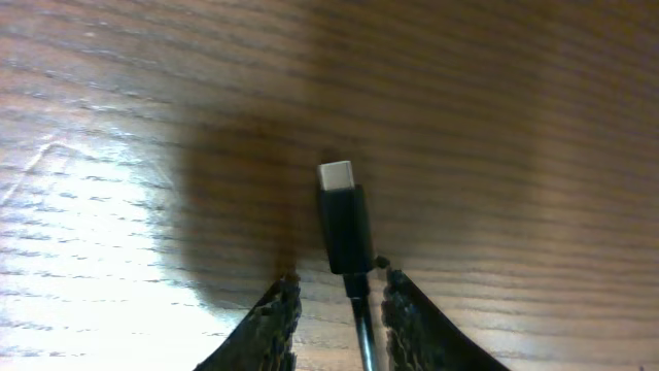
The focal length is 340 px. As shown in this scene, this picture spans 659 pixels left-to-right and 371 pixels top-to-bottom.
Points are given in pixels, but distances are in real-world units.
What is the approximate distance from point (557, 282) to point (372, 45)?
10.8 centimetres

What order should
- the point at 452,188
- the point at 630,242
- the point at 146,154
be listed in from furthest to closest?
the point at 630,242 → the point at 452,188 → the point at 146,154

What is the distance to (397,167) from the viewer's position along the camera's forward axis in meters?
0.091

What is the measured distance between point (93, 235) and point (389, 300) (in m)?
0.075

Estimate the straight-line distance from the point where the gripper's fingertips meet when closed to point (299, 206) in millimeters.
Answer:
31

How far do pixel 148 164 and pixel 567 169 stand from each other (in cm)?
12.1

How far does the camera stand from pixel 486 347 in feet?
0.396

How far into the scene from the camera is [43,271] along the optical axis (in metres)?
0.076

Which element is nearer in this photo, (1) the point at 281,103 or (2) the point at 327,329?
(1) the point at 281,103

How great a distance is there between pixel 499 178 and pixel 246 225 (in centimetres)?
7.5

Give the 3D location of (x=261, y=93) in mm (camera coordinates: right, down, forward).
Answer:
(-15, -21, 77)

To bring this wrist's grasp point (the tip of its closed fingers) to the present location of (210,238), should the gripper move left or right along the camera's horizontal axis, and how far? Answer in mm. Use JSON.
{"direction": "left", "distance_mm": 29}

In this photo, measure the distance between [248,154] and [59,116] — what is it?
1.54 inches

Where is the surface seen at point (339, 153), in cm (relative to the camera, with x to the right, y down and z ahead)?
(0.3, -0.8, 8.5)

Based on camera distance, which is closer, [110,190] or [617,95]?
[110,190]

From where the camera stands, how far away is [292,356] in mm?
100

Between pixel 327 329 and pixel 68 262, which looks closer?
pixel 68 262

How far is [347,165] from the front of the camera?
81mm

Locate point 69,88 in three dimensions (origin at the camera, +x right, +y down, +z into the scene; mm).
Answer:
(-52, -20, 67)

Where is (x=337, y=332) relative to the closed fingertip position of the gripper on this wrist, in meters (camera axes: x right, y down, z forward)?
(0.004, 0.011, 0.008)

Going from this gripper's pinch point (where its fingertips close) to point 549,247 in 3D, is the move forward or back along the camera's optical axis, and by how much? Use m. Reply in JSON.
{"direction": "forward", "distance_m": 0.019}

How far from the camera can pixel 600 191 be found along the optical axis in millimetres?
112

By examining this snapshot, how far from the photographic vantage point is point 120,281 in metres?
0.081

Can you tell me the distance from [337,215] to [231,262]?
3.1 cm

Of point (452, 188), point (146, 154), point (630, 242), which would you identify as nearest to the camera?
point (146, 154)

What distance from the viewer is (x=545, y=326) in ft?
0.411

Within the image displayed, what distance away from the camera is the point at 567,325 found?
128 millimetres
